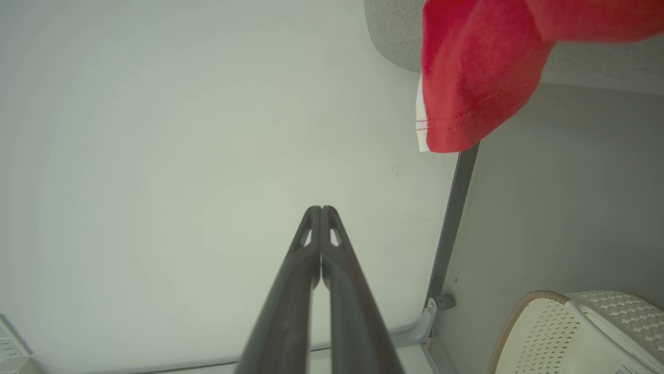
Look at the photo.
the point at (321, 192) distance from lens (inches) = 25
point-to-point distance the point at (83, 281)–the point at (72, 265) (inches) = 2
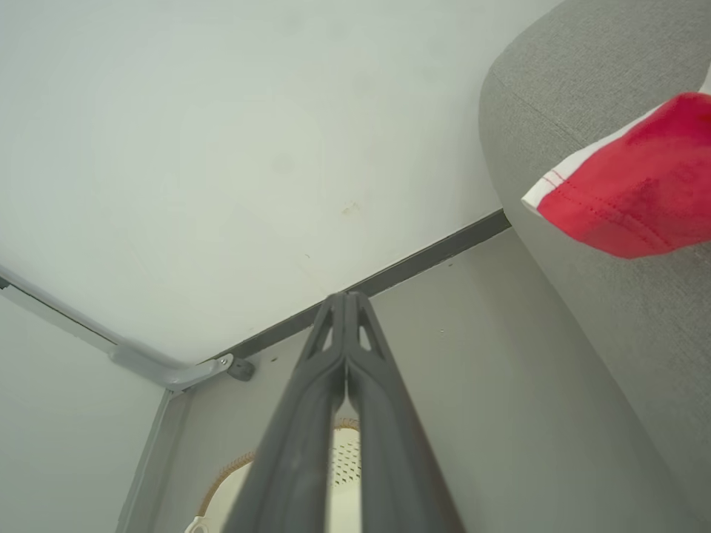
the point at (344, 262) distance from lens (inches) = 29
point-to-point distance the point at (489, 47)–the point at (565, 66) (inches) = 9
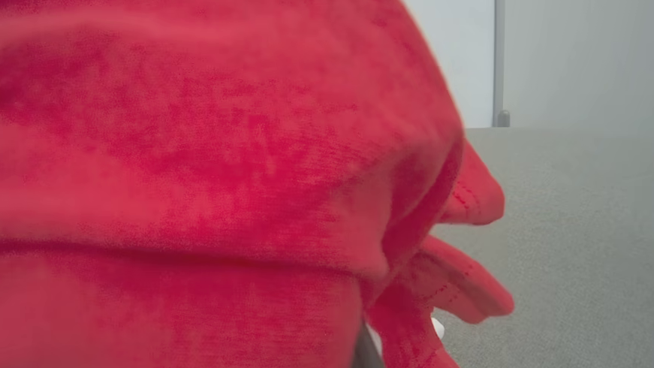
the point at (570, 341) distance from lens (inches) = 12
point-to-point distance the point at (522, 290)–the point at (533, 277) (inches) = 1
